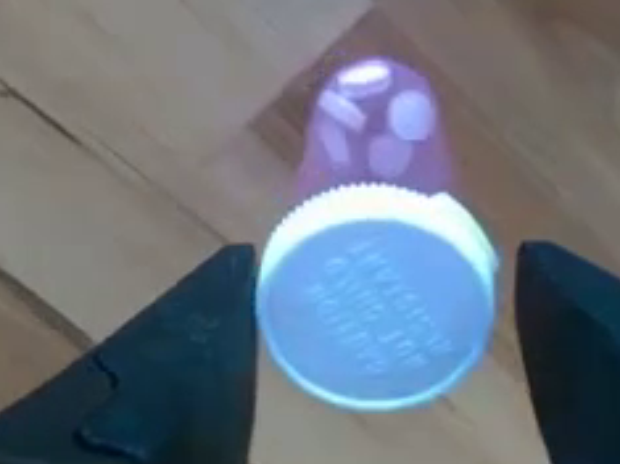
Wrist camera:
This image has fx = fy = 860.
I'd like to know the width of the white cap at (375,278). Answer: about 2.5 cm
